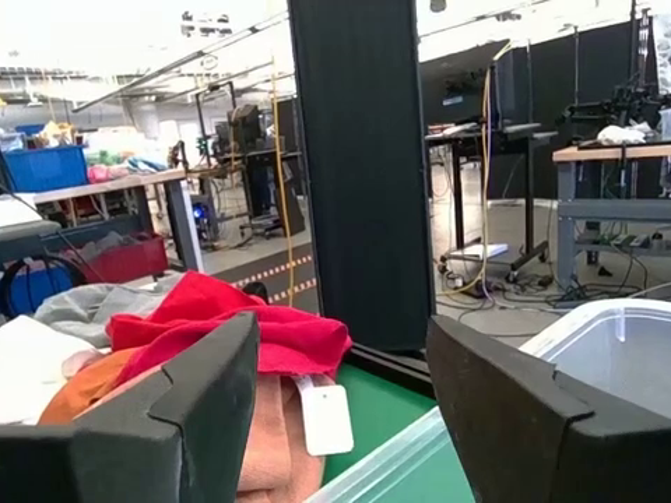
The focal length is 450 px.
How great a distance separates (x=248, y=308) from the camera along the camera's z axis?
0.51 m

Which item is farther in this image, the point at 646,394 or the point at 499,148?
the point at 499,148

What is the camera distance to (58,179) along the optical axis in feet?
8.19

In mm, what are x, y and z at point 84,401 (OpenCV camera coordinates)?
(-216, 130, 371)

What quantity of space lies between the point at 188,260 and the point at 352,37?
211.9 centimetres

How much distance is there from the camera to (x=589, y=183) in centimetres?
330.0

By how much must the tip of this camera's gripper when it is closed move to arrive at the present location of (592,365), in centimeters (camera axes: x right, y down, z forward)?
(13.5, 4.2, 14.1)

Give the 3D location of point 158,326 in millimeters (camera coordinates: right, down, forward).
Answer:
(-196, 83, 484)

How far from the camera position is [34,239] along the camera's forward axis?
104.0 centimetres

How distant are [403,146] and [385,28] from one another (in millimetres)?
483

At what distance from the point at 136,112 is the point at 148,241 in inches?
113.84

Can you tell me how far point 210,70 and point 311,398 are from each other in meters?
5.81

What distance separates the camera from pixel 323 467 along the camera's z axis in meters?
0.32

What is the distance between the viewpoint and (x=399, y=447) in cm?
16.0

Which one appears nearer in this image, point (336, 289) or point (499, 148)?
point (336, 289)

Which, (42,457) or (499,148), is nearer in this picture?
(42,457)

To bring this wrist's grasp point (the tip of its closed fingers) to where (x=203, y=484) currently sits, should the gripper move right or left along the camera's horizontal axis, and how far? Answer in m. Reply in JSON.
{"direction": "left", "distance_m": 0.023}

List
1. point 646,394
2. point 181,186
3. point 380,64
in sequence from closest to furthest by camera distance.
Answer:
1. point 646,394
2. point 380,64
3. point 181,186

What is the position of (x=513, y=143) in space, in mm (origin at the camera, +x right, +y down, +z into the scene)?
(1345, -822, 3520)

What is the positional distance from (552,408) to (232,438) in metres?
0.06

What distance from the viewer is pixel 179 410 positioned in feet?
0.20

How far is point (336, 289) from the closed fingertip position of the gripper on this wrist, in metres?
2.18

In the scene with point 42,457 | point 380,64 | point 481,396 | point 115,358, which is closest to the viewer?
point 42,457

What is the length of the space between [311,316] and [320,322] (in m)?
0.02

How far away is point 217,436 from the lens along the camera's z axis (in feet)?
0.25

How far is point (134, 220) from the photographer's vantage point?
322.9cm

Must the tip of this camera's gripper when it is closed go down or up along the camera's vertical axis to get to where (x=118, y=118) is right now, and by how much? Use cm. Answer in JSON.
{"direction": "up", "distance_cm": 159.9}
